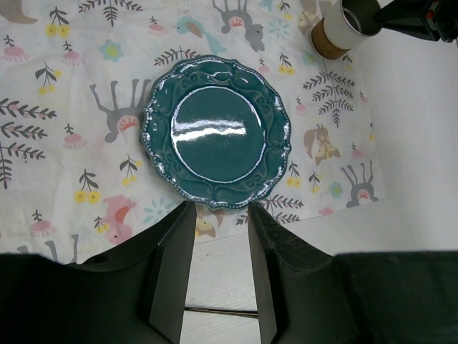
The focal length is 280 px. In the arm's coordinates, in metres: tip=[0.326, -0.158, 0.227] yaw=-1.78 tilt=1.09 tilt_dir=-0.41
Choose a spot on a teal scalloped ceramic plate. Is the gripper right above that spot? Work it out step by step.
Teal scalloped ceramic plate: at (217, 129)
Going straight down, the gripper lands at: (165, 215)
Error right in the picture ≈ 0.063 m
Error up in the picture ≈ 0.116 m
Picture right, in the arm's axes = (cos(yaw), sin(yaw)) = (cos(-1.78), sin(-1.78)) = (-0.208, -0.978)
Picture up, in the arm's axes = (-sin(yaw), cos(yaw)) = (0.978, -0.208)
Move = error right × picture right + error up × picture up = 0.063 × (-0.208, -0.978) + 0.116 × (0.978, -0.208) = (0.100, -0.086) m
Goal = tip + move = (0.326, -0.158) + (0.100, -0.086) = (0.426, -0.244) m
Distance to move = √(0.100² + (-0.086)²) = 0.132 m
Lined up (within 0.02 m)? 0.132 ≥ 0.02, so no
